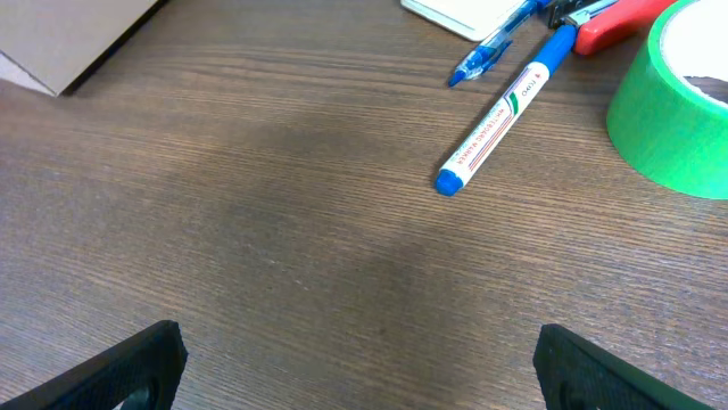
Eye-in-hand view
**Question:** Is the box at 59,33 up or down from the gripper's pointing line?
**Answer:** You'd move up.

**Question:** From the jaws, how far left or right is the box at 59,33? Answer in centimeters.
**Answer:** 24.6 centimeters to the left, roughly.

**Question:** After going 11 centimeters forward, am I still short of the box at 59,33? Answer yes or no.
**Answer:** yes

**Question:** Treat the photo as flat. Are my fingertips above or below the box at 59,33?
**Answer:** The fingertips appear below the box at 59,33 in the photo.

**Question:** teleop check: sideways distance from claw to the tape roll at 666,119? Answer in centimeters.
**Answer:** 13.7 centimeters to the right.

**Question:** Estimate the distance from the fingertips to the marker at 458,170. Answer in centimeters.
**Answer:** 12.5 centimeters.

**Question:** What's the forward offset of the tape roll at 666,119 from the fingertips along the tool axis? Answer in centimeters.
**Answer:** 9.5 centimeters more.

